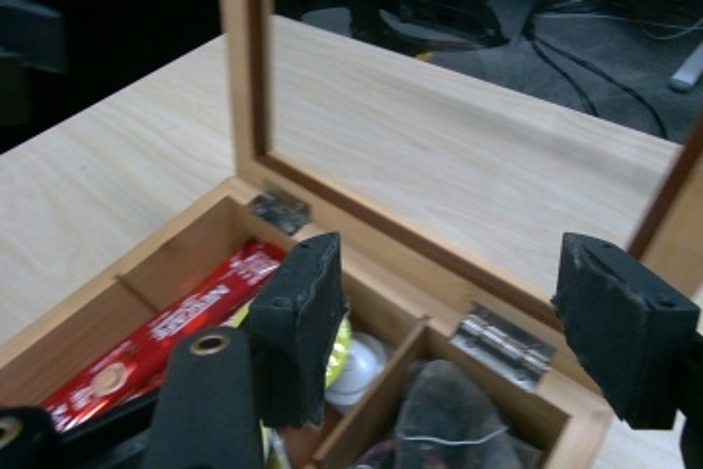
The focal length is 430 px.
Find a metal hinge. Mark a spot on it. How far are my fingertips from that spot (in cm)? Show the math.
Where the fingertips would meet: pixel (446, 259), depth ≈ 11.2 cm
Metal hinge: pixel (510, 350), depth ≈ 17.5 cm
Forward = object depth − fingertip depth = 17.5 − 11.2 = 6.3 cm
Right of the fingertips ≈ 3.1 cm
Down from the fingertips ≈ 4.1 cm
Total distance = √(forward² + right² + down²) = √(6.3² + 3.1² + 4.1²) = 8.1 cm
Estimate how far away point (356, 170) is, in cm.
35.4
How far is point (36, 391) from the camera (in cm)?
19.9
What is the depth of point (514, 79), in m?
1.497
